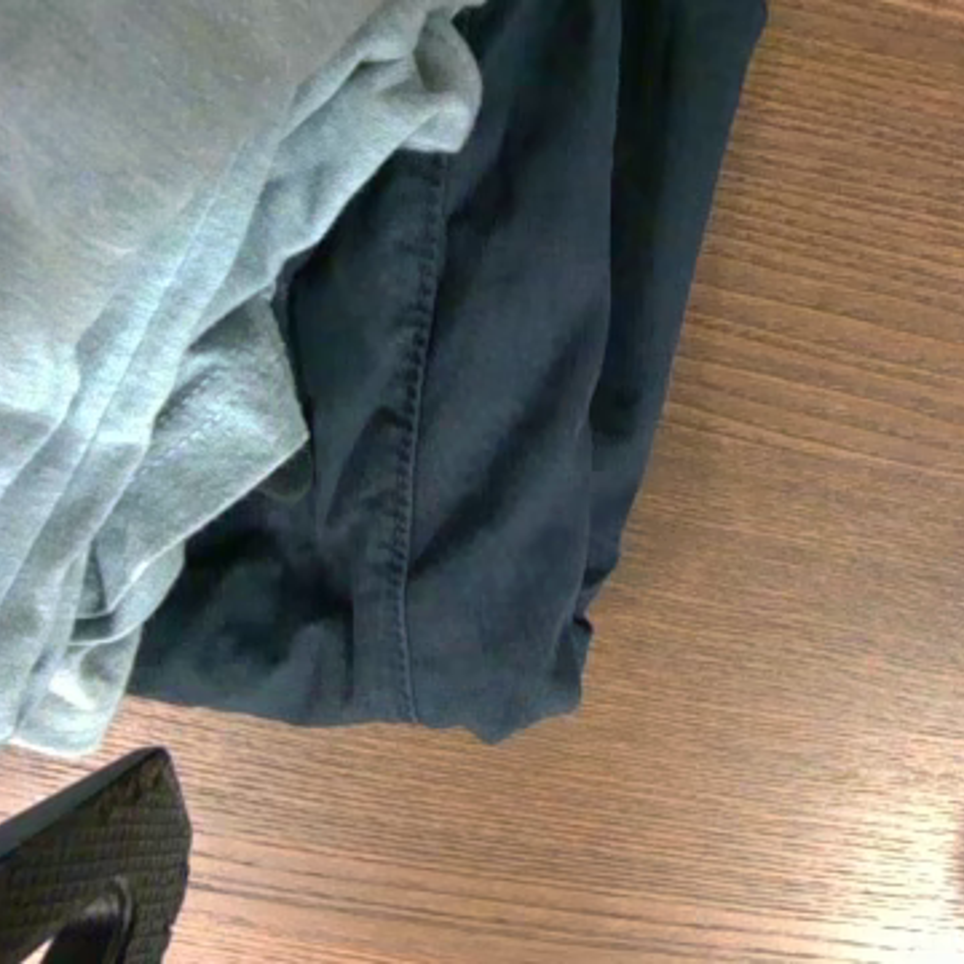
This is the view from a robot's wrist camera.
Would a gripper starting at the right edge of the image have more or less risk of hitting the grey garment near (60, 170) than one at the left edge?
Less

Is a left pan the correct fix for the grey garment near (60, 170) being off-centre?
Yes

